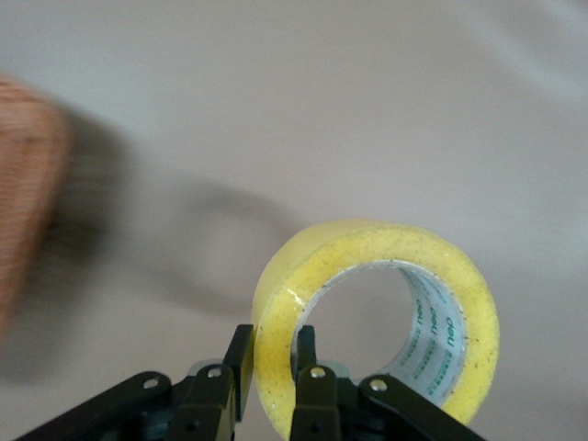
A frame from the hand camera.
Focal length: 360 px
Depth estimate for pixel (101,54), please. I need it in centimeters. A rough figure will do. 29 cm
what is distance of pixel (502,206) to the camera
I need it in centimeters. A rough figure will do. 34 cm
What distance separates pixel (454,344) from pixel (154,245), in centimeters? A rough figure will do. 25 cm
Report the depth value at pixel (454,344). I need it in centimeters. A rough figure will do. 17 cm
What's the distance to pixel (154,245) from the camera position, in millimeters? 309 mm
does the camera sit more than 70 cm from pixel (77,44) no
